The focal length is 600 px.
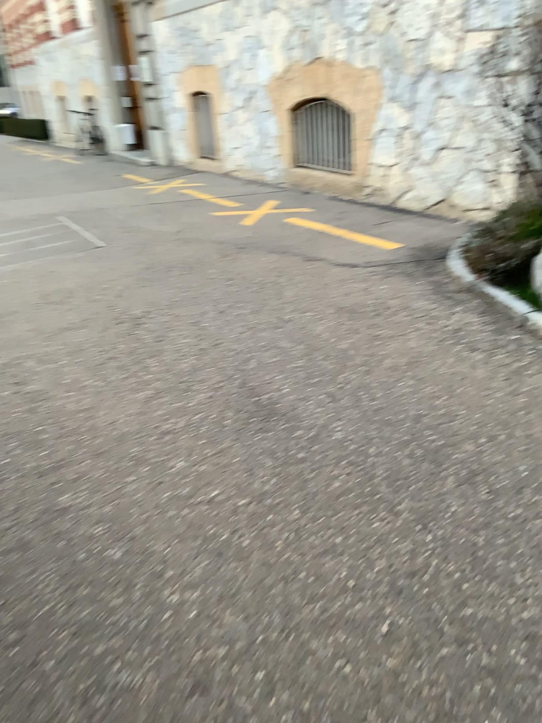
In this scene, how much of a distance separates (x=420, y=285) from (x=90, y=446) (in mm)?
2347

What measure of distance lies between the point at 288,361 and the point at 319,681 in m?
1.80

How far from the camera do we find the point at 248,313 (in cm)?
377

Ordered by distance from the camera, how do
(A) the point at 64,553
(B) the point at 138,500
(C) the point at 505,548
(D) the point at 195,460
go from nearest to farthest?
(C) the point at 505,548, (A) the point at 64,553, (B) the point at 138,500, (D) the point at 195,460

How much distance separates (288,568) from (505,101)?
3.25 metres

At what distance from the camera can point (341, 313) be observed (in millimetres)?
3578

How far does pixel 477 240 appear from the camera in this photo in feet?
12.2

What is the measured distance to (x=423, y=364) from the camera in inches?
112

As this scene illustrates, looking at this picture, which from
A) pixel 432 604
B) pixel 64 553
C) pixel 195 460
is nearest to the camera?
pixel 432 604

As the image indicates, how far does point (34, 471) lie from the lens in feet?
7.96

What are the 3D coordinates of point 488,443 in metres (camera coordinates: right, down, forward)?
(0.82, 0.34, 2.23)

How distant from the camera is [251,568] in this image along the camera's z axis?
5.90 feet

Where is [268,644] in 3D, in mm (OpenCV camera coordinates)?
(-4, 754, 1549)

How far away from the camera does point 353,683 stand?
55.8 inches

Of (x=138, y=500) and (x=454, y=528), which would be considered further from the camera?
(x=138, y=500)

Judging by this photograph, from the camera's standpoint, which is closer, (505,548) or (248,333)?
(505,548)

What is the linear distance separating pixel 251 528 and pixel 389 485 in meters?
0.50

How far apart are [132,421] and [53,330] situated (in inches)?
60.2

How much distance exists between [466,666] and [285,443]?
1118 mm

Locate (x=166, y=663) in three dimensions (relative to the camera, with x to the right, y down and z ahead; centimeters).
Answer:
(-26, 79, 153)

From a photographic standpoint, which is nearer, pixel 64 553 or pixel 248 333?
pixel 64 553

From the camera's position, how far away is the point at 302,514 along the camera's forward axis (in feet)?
6.53

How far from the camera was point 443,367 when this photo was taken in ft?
9.19
